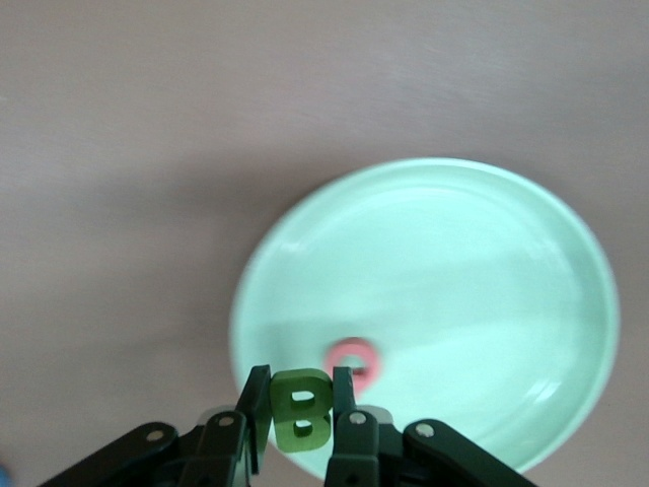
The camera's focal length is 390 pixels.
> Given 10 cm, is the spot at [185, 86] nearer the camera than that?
no
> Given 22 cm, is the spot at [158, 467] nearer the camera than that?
yes
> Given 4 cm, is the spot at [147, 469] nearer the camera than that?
no
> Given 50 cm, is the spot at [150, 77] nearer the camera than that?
yes
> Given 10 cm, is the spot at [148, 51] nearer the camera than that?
no
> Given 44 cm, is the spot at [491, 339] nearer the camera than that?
yes
